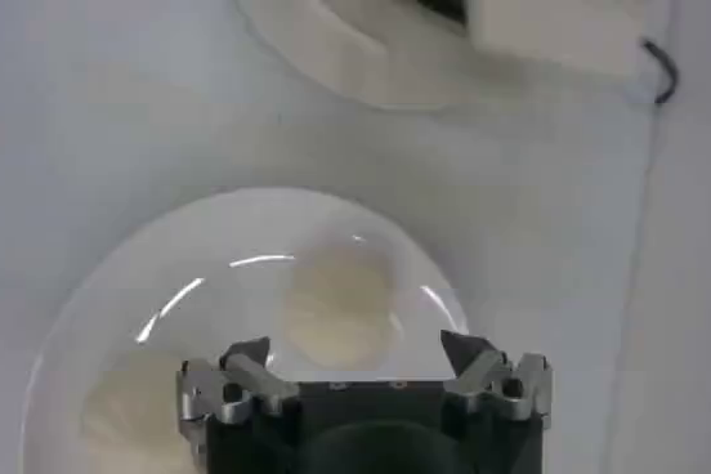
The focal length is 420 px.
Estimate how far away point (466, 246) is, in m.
0.355
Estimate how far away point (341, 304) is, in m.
0.317
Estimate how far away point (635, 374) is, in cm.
40.0
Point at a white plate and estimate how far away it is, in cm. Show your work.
Position in the image: (199, 271)
Endpoints: (38, 362), (431, 260)
Apparent size = √((431 - 38)² + (362 - 260)²) = 406 px
Physical size ≈ 26.6 cm
Depth = focal length · physical size / apparent size = 420 · 26.6 / 406 = 27.5 cm
